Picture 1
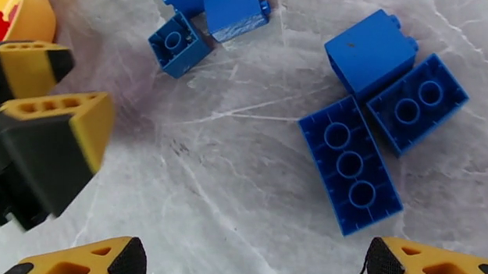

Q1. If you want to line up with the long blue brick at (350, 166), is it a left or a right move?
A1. right

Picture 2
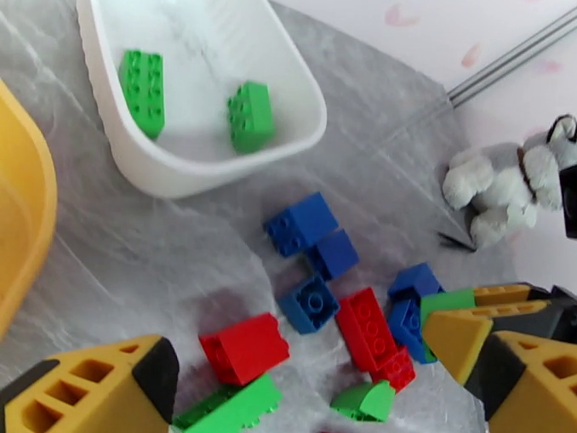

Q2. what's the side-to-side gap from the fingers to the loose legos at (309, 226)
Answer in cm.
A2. 1.6 cm left

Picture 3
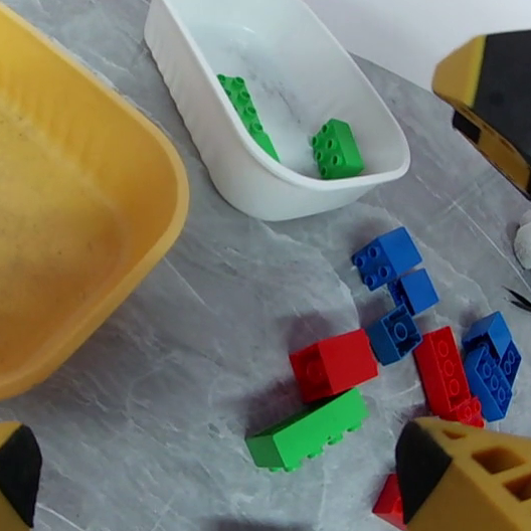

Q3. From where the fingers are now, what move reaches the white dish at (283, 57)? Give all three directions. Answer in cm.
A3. 6.2 cm right, 6.8 cm up, 37.1 cm forward

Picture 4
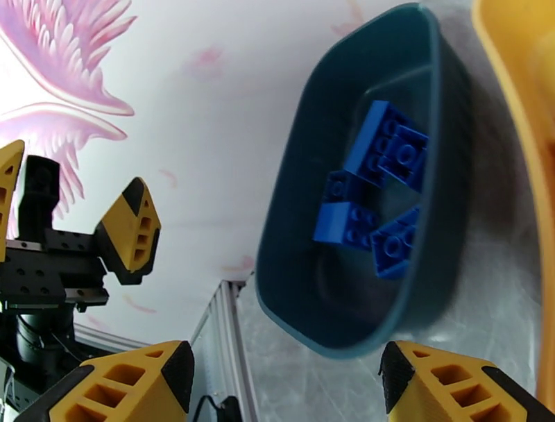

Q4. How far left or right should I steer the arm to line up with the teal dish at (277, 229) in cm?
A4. 0.8 cm left

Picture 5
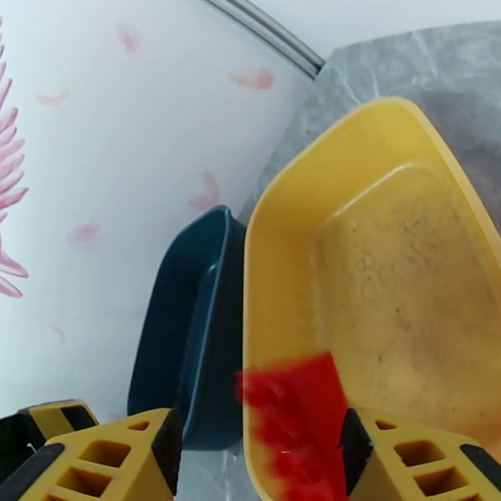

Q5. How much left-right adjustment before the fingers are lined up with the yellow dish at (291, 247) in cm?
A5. 2.5 cm right

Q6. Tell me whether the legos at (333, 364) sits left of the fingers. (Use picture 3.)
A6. no

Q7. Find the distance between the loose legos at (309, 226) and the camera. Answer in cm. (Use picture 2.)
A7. 25.4 cm

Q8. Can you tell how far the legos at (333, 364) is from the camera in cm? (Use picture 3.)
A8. 22.4 cm

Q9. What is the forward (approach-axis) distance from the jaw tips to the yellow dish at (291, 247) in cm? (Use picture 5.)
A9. 20.1 cm

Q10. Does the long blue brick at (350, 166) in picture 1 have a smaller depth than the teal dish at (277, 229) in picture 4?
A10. yes

